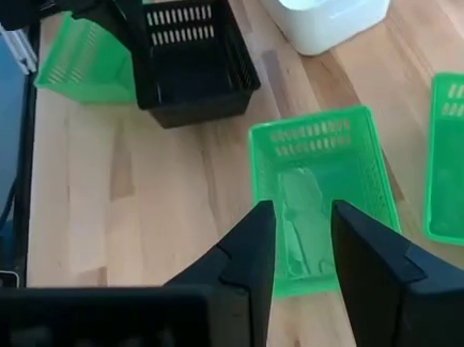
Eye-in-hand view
Quick one: in the image, is the black basket near (205,79) right of the white basket near (320,21) or left of it?

left

In the camera image, is the white basket near (320,21) up or down from the black basket near (205,79)?

up

